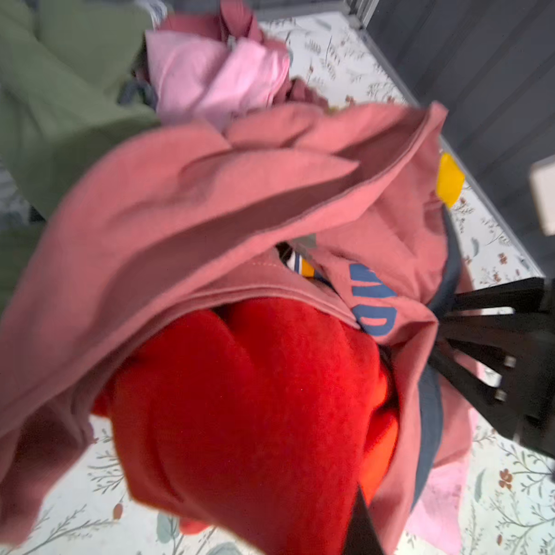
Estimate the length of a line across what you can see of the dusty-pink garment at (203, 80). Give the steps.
True size: about 10.0 cm
Edge pixels: (150, 75), (279, 88)
Apparent size = sqrt((279 - 150)^2 + (88 - 75)^2) = 130 px
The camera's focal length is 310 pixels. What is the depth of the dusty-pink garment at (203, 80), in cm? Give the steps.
Depth = focal length * true size / apparent size = 310 * 10.0 / 130 = 23.8 cm
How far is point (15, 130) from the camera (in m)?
0.188
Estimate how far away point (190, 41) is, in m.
0.259
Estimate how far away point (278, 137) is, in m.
0.189
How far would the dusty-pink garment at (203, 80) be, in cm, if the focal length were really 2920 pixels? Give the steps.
Depth = focal length * true size / apparent size = 2920 * 10.0 / 130 = 224.6 cm
